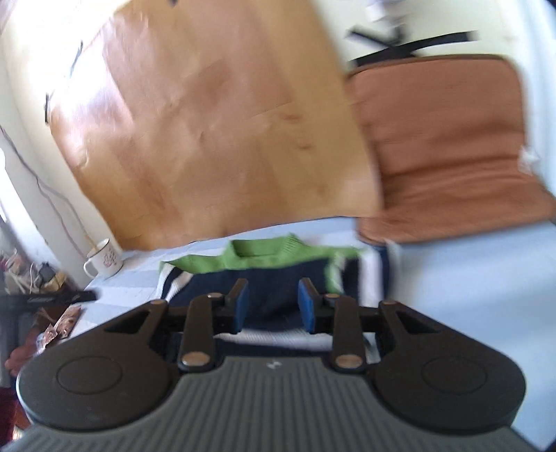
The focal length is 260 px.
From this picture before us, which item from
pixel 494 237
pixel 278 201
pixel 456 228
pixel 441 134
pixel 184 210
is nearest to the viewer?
pixel 494 237

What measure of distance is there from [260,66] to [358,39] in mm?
156

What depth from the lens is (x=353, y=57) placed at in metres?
0.31

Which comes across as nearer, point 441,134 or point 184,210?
point 441,134

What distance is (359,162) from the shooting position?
1.219ft

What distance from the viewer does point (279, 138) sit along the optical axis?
409 mm

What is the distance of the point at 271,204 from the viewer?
1.572 ft

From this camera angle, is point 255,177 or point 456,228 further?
point 255,177

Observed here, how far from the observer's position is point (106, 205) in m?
0.62

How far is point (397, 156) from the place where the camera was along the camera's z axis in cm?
35.3

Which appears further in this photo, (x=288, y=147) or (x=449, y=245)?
(x=288, y=147)

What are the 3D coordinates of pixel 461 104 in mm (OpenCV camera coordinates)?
(282, -180, 279)

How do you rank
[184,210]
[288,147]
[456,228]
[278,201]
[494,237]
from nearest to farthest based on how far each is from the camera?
1. [494,237]
2. [456,228]
3. [288,147]
4. [278,201]
5. [184,210]

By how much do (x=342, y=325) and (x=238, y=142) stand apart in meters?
0.41

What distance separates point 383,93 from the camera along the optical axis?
1.031ft

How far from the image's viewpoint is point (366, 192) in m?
0.38

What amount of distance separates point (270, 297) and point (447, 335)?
24.6cm

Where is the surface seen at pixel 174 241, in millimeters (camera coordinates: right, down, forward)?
(-242, 40, 609)

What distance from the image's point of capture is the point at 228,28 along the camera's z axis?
1.057 ft

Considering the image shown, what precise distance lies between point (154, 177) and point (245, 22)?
37.1 centimetres

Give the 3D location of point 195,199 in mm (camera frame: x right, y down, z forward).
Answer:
(-163, -54, 529)

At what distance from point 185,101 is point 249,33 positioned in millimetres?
170

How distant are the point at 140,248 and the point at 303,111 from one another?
1.892ft
